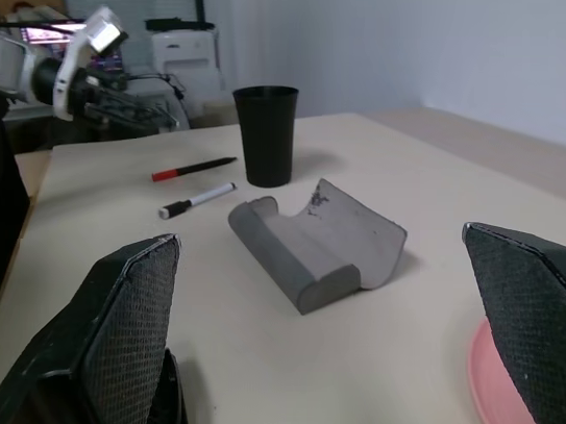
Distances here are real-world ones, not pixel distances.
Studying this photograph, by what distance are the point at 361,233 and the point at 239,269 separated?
0.121 metres

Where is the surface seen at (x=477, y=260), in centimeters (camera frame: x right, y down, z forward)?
(4.5, 1.1, 9.4)

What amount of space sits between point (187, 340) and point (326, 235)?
0.588ft

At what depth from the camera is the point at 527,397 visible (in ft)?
0.246

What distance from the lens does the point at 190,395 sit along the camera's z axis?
0.250 meters

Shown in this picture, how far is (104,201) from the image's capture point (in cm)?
51.0

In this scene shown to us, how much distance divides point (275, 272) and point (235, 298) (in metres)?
0.039

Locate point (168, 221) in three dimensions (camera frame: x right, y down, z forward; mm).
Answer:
(-126, 11, 458)

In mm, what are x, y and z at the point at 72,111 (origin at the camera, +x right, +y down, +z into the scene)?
(-218, -104, 428)

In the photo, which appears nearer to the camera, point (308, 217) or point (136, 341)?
point (136, 341)

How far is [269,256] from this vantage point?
1.137ft

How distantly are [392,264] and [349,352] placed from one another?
0.100m

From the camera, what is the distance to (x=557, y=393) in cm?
6.7

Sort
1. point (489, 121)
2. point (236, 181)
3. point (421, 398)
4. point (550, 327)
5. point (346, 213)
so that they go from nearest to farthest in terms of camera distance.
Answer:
point (550, 327)
point (421, 398)
point (346, 213)
point (236, 181)
point (489, 121)

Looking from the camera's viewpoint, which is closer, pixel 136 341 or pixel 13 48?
pixel 136 341

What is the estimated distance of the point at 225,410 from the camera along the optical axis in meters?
0.240

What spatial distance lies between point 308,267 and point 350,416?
0.432 ft

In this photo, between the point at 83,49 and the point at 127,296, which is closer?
the point at 127,296

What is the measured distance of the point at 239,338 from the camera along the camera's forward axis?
0.965ft

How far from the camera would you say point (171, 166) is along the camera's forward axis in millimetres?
615

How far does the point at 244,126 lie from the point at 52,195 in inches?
10.51

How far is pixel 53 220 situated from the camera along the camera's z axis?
0.471m

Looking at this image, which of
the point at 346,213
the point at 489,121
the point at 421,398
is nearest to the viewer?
the point at 421,398
